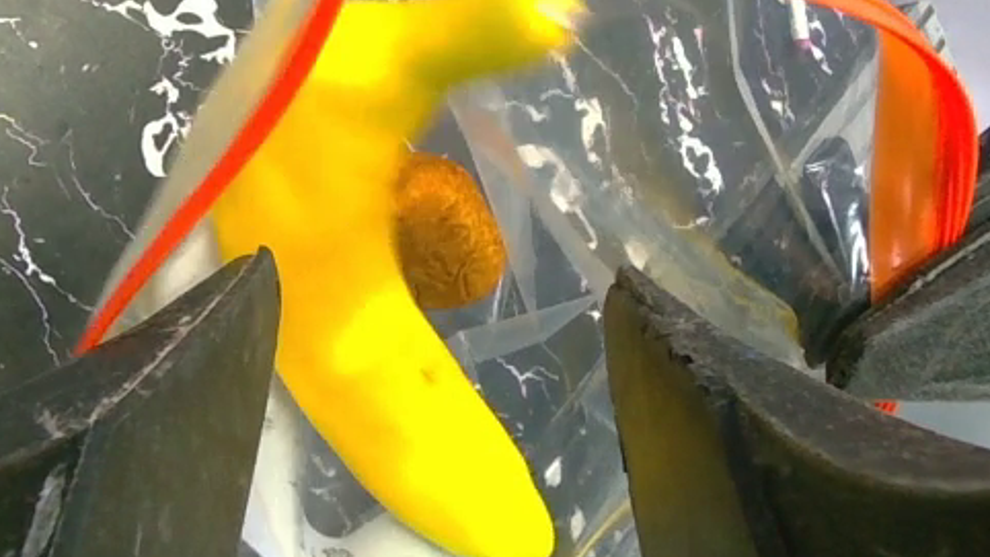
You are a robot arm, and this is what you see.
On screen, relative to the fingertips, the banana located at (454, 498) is lower.
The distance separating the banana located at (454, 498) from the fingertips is 8.6 centimeters.
